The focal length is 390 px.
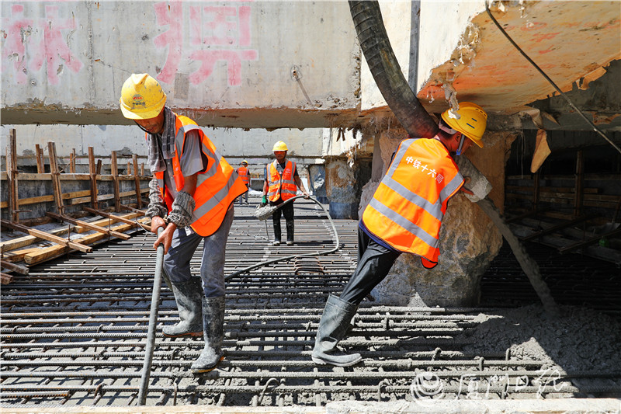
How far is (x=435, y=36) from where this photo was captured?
86.7 inches

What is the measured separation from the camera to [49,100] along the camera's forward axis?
120 inches

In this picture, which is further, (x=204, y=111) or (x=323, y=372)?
(x=204, y=111)

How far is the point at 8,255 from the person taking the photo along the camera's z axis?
4309 mm

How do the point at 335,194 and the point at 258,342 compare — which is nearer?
the point at 258,342

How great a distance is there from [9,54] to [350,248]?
15.4 feet

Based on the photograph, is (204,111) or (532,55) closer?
(532,55)

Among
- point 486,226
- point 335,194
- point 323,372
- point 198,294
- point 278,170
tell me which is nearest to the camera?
point 323,372

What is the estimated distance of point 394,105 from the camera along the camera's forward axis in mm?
2512

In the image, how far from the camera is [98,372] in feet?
7.52

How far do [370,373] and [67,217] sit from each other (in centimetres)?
582

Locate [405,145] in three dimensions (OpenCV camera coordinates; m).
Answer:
(0.61, -0.40, 2.51)

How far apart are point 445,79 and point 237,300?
8.44ft

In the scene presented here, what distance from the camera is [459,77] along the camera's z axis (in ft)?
7.35

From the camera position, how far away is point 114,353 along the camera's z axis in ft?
8.11

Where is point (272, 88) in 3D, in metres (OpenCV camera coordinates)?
(-0.30, -0.93, 3.06)

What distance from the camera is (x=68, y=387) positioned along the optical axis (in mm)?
2119

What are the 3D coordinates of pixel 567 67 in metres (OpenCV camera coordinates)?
(1.34, -0.73, 2.02)

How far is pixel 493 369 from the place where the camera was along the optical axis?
95.3 inches

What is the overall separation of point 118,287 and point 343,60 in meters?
3.04

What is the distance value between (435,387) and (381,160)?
6.63ft

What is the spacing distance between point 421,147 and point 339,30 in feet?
4.22

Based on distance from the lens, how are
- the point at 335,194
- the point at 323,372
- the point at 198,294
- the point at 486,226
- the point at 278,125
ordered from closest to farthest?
the point at 323,372
the point at 198,294
the point at 486,226
the point at 278,125
the point at 335,194
